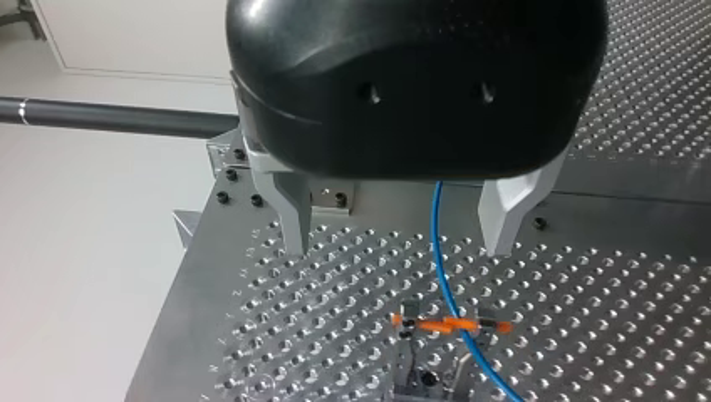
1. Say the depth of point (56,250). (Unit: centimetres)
Point (56,250) sits about 129.4 centimetres away.
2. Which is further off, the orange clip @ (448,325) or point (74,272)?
Point (74,272) is more distant.
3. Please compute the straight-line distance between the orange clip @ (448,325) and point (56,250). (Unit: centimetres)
They're about 138.2 centimetres apart.
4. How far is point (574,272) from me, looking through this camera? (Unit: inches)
It's 15.7 inches away.
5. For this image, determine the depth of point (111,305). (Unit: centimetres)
It's about 118.9 centimetres away.
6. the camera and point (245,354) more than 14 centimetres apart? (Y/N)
Y.
